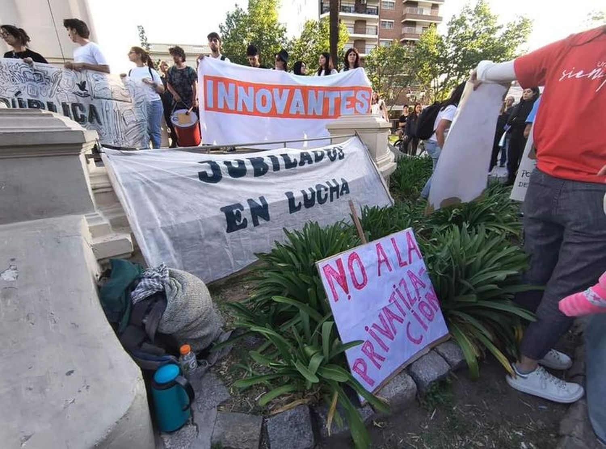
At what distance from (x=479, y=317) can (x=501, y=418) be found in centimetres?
62

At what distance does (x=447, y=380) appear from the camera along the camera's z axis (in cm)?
183

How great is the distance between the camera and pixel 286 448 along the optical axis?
1413 millimetres

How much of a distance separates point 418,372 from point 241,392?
40.1 inches

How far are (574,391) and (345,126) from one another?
3.87 metres

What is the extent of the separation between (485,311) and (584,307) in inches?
26.9

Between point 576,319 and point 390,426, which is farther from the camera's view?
point 576,319

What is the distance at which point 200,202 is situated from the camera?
8.80 feet

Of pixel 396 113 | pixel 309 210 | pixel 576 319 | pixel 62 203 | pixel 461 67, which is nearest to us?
pixel 62 203

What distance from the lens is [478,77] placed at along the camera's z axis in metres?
2.31

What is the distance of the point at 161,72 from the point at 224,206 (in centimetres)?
1045

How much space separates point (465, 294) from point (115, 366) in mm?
2085

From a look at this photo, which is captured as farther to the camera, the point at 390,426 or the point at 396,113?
the point at 396,113

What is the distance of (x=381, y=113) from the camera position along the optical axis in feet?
29.4

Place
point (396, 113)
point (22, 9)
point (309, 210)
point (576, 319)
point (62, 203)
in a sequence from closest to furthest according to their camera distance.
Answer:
point (62, 203)
point (576, 319)
point (309, 210)
point (22, 9)
point (396, 113)

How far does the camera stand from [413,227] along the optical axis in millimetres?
3418

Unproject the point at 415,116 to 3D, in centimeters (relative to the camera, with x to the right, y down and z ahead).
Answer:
(384, -371, 1047)

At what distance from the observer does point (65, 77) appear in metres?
3.89

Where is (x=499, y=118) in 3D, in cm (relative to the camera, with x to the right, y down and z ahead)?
(429, -232, 666)

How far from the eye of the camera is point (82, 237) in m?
1.81

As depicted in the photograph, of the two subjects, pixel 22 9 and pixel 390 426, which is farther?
pixel 22 9

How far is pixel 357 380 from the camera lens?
60.4 inches

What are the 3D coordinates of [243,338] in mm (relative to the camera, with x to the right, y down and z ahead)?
(-398, 760, 2045)
